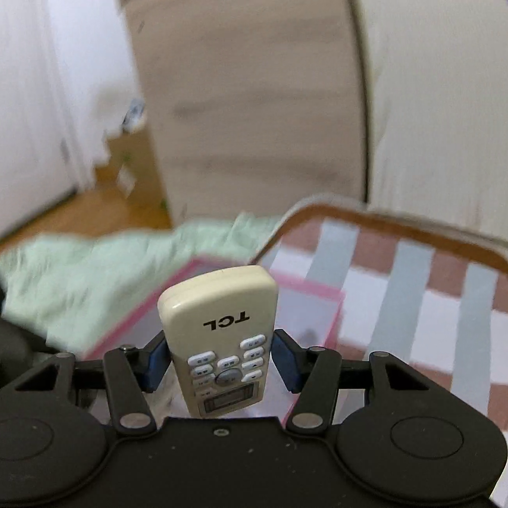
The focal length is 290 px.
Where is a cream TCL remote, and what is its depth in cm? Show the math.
Position in the image: (220, 313)
Opposite edges: (171, 357), (274, 326)
Span in the image = √((274 - 171)² + (357 - 326)²) = 108 px
Actual span ≈ 4.4 cm
Depth = focal length · actual span / span in the image = 290 · 4.4 / 108 = 11.8 cm
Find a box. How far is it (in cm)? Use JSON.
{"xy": [306, 291], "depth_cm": 31.1}
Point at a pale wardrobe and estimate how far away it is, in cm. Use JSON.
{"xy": [244, 98], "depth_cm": 42.4}
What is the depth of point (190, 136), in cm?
52.9
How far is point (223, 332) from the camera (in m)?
0.113
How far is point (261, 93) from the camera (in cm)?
40.4
